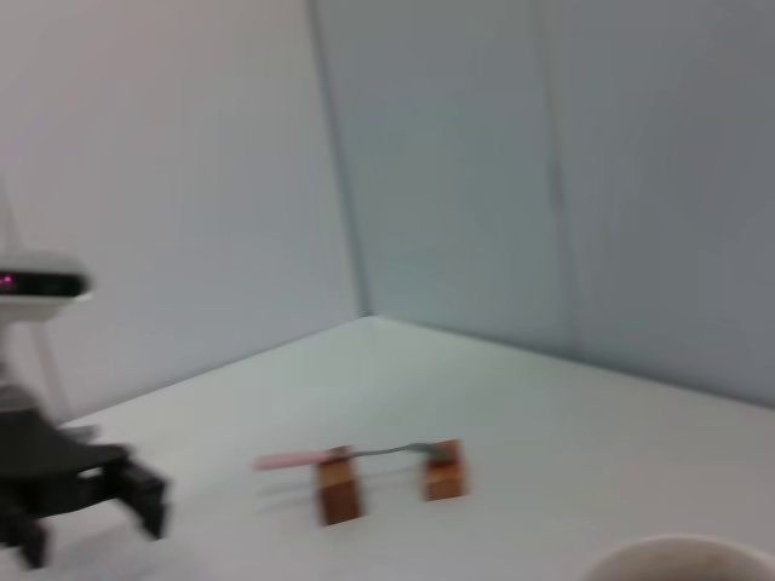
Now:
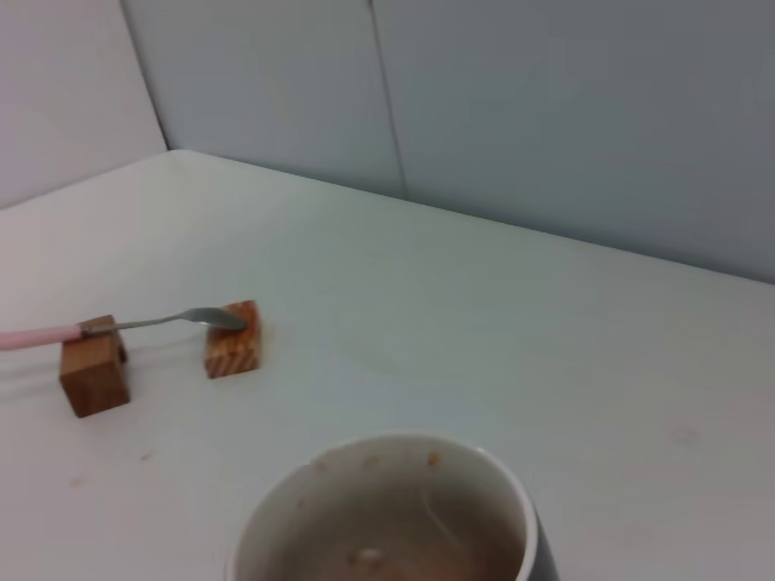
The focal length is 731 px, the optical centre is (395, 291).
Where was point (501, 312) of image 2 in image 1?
[674, 460]
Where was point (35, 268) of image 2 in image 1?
[271, 408]
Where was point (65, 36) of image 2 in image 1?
[297, 227]
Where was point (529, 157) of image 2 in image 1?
[692, 329]
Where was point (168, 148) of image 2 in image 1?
[366, 314]
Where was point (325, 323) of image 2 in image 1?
[517, 462]
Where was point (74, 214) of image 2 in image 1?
[295, 367]
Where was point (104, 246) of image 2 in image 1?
[324, 393]
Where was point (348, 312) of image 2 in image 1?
[536, 454]
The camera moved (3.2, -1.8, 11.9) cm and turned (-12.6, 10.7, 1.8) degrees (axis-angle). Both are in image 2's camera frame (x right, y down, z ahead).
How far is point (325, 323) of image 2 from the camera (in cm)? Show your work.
In image 1: (517, 462)
Lens distortion: small
With the camera's turn undone = (517, 462) rotated by (12.6, -10.7, -1.8) degrees = (380, 295)
Disparity in x = 380 - 325 = 55 px
Pixels from centre = 380 - 395 = -15 px
Depth = (focal length * move right - pixels from centre * move ahead) / disparity = (731 * 3.2 - (-15) * 11.9) / 55 = (2339.2 - (-178.5)) / 55 = 2517.7 / 55 = 45.8 cm
